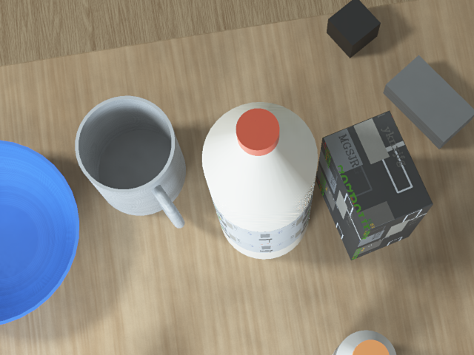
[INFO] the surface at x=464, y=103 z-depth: 97.3 centimeters.
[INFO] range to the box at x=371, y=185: 82.2 centimeters.
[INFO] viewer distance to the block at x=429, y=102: 97.5 centimeters.
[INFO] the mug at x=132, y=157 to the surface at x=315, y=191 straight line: 18.6 centimeters.
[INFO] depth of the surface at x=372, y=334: 85.0 centimeters.
